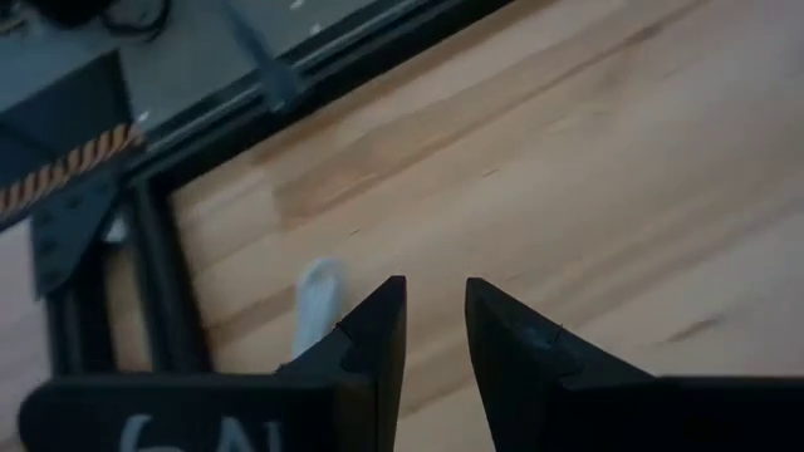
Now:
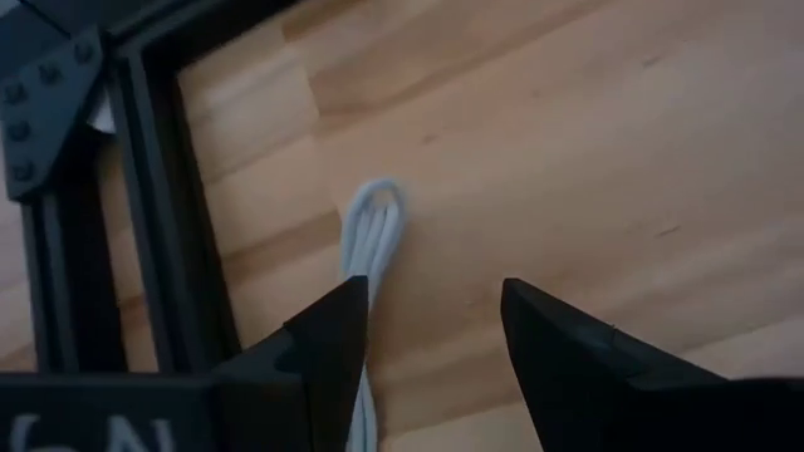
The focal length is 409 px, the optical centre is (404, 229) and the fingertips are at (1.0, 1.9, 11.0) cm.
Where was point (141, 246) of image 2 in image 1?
[146, 323]
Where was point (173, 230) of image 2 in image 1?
[172, 309]
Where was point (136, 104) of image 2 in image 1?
[141, 219]
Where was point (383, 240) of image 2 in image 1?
[325, 304]
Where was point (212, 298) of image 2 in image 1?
[202, 358]
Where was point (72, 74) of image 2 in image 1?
[90, 202]
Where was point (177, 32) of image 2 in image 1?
[177, 165]
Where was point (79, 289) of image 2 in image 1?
[92, 363]
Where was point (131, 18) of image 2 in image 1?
[141, 158]
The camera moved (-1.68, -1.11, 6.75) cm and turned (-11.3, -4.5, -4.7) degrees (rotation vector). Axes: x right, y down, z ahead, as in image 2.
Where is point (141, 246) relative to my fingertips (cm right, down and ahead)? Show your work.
Match in image 1: (146, 323)
Lens distortion: small
Corrected for the turn = (146, 323) rotated by (11.3, 4.5, 4.7) degrees = (190, 220)
Parallax in x = 190 − 141 = 49 px
Pixels from centre = 190 − 404 = -214 px
Depth = (focal length × move right − pixels from centre × move ahead) ÷ parallax = (409 × (-1.68) − (-214) × 6.75) ÷ 49 = (-687.12 − (-1444.5)) ÷ 49 = 757.38 ÷ 49 = 15.5 cm
Right of the camera ≈ -10.2 cm
Down from the camera ≈ 0.6 cm
From the fingertips = (right, down, depth) − fingertips = (-10.2, 0.6, 15.5) − (1.0, 1.9, 11.0) = (-11.2, -1.3, 4.5) cm
Between the fingers? no
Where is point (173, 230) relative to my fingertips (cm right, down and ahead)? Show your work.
Match in image 1: (172, 309)
Lens distortion: small
Corrected for the turn = (172, 309) rotated by (11.3, 4.5, 4.7) degrees = (213, 209)
Parallax in x = 213 − 173 = 40 px
Pixels from centre = 213 − 404 = -191 px
Depth = (focal length × move right − pixels from centre × move ahead) ÷ parallax = (409 × (-1.68) − (-191) × 6.75) ÷ 40 = (-687.12 − (-1289.25)) ÷ 40 = 602.13 ÷ 40 = 15.1 cm
Right of the camera = (x − centre x) × depth ÷ focal length = (173 − 404) × 15.1 ÷ 409 = -8.5 cm
Down from the camera = (y − centre y) × depth ÷ focal length = (230 − 229) × 15.1 ÷ 409 = 0.0 cm
From the fingertips = (right, down, depth) − fingertips = (-8.5, 0.0, 15.1) − (1.0, 1.9, 11.0) = (-9.5, -1.9, 4.1) cm
Between the fingers? no
